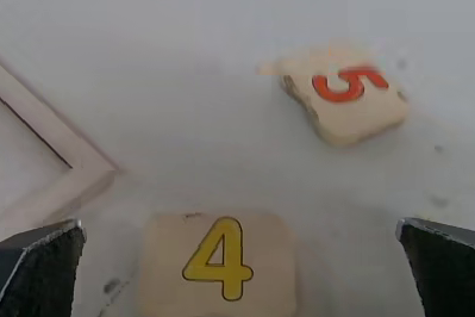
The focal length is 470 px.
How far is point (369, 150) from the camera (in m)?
0.127
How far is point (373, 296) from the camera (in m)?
0.104
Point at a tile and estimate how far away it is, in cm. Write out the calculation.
Pixel: (220, 267)
Edge pixels: (141, 269), (294, 269)
Span in pixels = 294 − 141 = 153 px
Actual span ≈ 3.6 cm
Depth = focal length × actual span / span in pixels = 470 × 3.6 / 153 = 11.1 cm
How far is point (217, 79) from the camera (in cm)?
14.6
